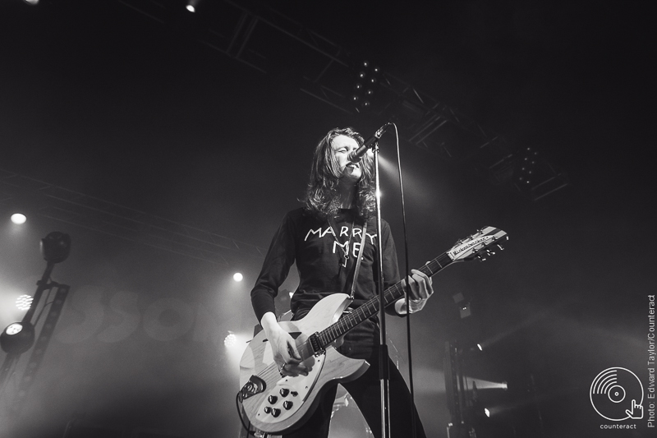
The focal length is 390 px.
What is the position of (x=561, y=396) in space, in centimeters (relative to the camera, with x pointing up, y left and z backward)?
(-324, -426, -718)

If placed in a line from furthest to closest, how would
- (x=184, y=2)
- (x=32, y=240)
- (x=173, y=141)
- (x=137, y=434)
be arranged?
(x=32, y=240), (x=173, y=141), (x=137, y=434), (x=184, y=2)

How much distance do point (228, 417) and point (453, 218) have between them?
25.7 feet

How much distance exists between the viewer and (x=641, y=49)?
5.54m

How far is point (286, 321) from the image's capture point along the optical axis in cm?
222

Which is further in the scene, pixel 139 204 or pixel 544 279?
pixel 139 204

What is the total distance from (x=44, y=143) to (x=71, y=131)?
82cm

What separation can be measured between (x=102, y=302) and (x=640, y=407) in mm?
11445

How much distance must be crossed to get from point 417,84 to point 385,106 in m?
0.64

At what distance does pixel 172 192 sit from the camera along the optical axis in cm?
942

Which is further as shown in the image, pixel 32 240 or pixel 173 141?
pixel 32 240

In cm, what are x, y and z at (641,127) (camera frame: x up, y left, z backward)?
(144, -496, -621)

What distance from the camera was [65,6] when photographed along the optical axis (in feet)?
18.6

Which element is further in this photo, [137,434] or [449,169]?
[449,169]

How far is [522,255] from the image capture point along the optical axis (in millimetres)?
8492

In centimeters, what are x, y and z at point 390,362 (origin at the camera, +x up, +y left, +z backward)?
(-77, -33, -210)

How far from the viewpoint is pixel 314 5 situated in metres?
5.58

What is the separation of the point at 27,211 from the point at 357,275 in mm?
10674

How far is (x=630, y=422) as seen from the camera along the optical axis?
6016mm

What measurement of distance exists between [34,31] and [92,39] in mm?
842

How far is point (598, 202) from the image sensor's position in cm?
721

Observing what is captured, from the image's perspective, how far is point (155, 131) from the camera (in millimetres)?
7734

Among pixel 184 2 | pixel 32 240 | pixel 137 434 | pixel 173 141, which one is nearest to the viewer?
pixel 184 2
